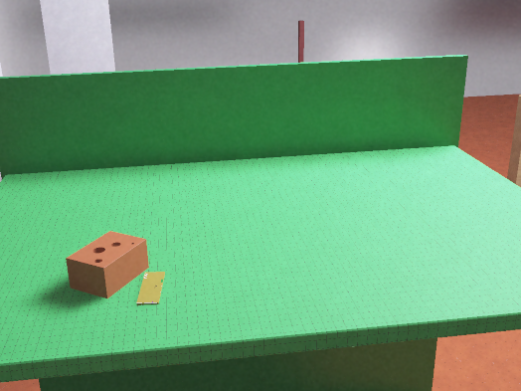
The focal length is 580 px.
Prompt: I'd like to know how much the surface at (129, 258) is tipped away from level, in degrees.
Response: 89

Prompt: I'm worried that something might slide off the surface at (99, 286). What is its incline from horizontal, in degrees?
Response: 90

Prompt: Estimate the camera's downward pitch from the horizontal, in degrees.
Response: 22

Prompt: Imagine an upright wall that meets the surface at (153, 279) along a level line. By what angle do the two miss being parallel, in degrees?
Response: 90

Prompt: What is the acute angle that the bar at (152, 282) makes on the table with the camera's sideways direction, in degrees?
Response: 87

